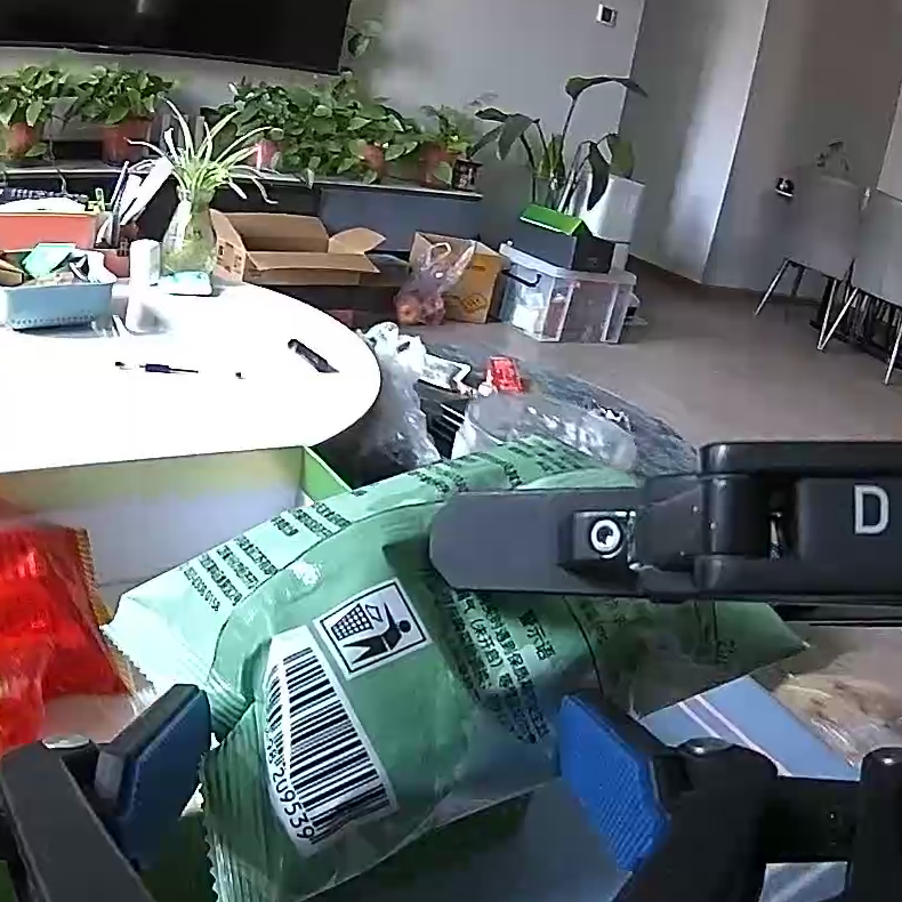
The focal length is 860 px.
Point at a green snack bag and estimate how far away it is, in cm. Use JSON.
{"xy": [381, 705], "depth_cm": 14.1}
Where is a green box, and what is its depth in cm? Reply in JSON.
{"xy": [153, 514], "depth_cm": 39.1}
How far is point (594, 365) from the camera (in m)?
2.719
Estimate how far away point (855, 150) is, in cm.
434.0
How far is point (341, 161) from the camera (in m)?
2.551
